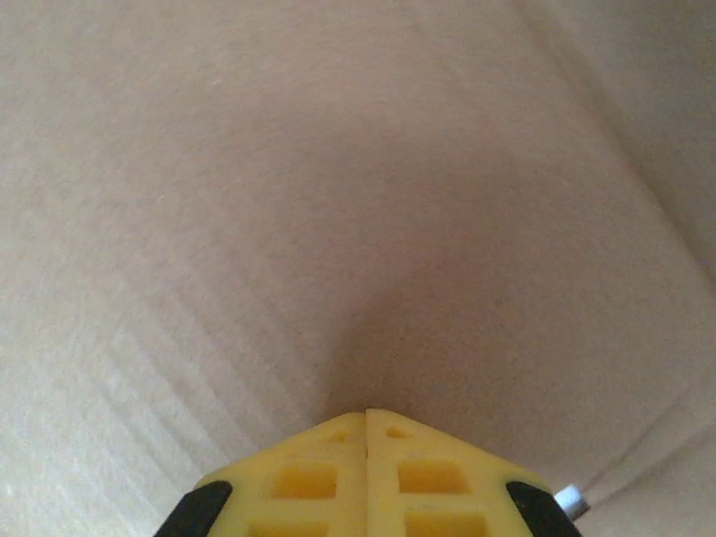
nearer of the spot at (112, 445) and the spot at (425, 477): spot at (425, 477)
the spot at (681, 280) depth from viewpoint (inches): 3.8
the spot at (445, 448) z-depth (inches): 2.9
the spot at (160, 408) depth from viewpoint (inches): 3.8
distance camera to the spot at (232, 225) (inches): 3.7
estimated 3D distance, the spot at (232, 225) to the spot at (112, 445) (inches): 2.2
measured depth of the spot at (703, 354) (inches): 3.8
